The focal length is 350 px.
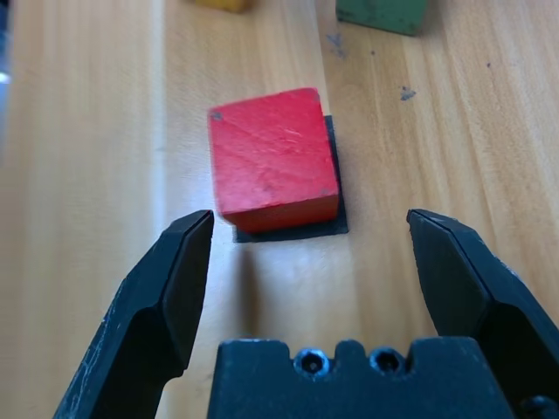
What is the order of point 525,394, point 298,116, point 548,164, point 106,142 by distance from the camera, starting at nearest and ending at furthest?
point 525,394 → point 298,116 → point 548,164 → point 106,142

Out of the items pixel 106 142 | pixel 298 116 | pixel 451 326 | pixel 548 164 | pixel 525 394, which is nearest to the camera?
pixel 525 394

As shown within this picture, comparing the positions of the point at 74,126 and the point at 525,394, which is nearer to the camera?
the point at 525,394

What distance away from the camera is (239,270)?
0.146 meters

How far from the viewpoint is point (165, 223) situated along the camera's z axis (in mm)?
156

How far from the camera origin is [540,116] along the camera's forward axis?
0.145m

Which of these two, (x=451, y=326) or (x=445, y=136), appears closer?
(x=451, y=326)

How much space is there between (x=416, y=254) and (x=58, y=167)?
0.168 m

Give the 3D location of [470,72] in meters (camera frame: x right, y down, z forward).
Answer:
(0.090, -0.060, 0.154)

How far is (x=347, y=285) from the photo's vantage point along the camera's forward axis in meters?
0.138

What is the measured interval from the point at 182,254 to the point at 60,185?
0.372 feet

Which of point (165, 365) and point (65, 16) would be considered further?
point (65, 16)

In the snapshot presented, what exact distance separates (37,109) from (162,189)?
88 millimetres

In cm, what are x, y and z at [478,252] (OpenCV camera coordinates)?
(5.2, 1.2, 8.6)

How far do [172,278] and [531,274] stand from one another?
133 mm

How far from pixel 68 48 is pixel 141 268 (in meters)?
0.165

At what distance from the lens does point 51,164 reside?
171 mm

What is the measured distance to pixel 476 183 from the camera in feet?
0.464

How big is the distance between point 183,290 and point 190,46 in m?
0.139

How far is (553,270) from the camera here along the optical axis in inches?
5.08

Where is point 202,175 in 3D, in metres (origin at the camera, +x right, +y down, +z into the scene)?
(-0.033, -0.014, 0.160)

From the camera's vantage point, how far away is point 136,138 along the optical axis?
0.169 meters

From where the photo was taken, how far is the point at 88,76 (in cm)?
18.2
